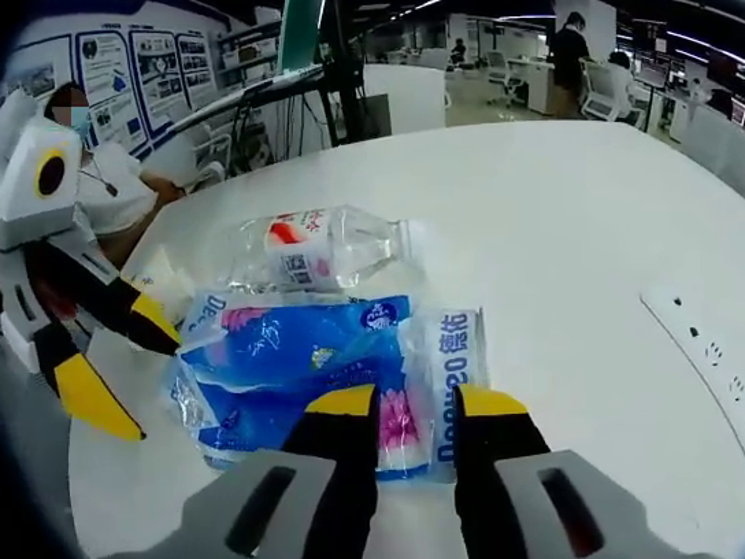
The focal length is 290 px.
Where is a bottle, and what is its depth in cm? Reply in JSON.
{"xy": [334, 248], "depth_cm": 18.7}
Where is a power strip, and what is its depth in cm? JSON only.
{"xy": [655, 299], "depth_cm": 17.6}
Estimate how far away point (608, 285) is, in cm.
19.6
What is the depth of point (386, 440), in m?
0.117
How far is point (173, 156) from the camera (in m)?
1.371
